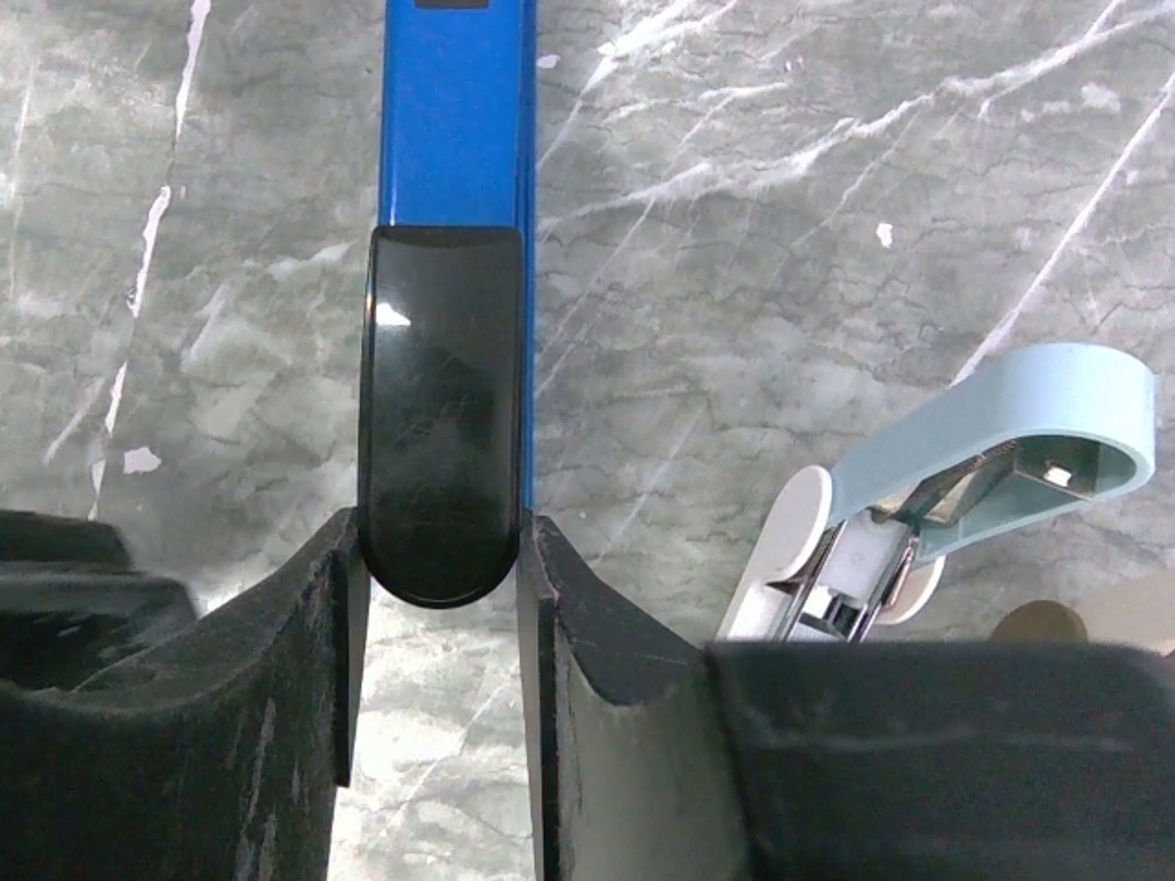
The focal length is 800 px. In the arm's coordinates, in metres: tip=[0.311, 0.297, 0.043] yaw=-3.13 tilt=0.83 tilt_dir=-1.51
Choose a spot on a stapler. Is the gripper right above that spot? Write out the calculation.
Stapler: at (1029, 445)
Spot straight below the gripper: (448, 536)
Error right in the picture ≈ 0.089 m
Error up in the picture ≈ 0.019 m
Picture right, in the arm's axes = (cos(yaw), sin(yaw)) = (cos(-3.13), sin(-3.13)) = (-1.000, -0.012)
Picture up, in the arm's axes = (-sin(yaw), cos(yaw)) = (0.012, -1.000)
Move = error right × picture right + error up × picture up = 0.089 × (-1.000, -0.012) + 0.019 × (0.012, -1.000) = (-0.089, -0.020) m
Goal = tip + move = (0.311, 0.297) + (-0.089, -0.020) = (0.222, 0.277) m
Distance to move = √((-0.089)² + (-0.020)²) = 0.091 m
Lined up (within 0.02 m)? 0.091 ≥ 0.02, so no
